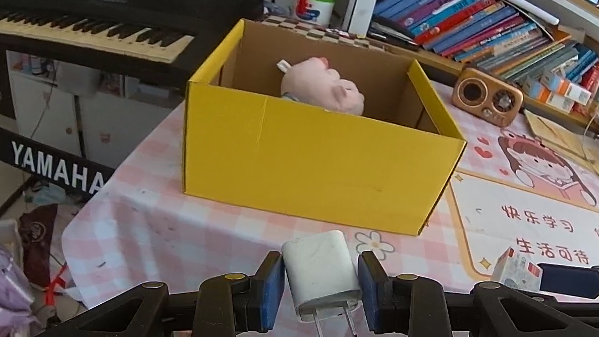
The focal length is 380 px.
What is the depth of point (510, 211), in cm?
46.1
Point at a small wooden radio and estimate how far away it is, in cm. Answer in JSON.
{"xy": [487, 97], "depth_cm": 67.6}
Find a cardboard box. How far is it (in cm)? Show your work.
Pixel: (260, 149)
Endpoints: (185, 100), (459, 159)
Span in pixels = √((459 − 185)² + (159 − 100)²) = 280 px
Physical span ≈ 23.7 cm
Distance from the camera = focal length × physical span / span in pixels = 380 × 23.7 / 280 = 32.2 cm
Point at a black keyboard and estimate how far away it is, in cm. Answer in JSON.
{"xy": [147, 29], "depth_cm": 63.3}
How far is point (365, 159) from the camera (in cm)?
31.6
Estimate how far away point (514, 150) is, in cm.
63.2
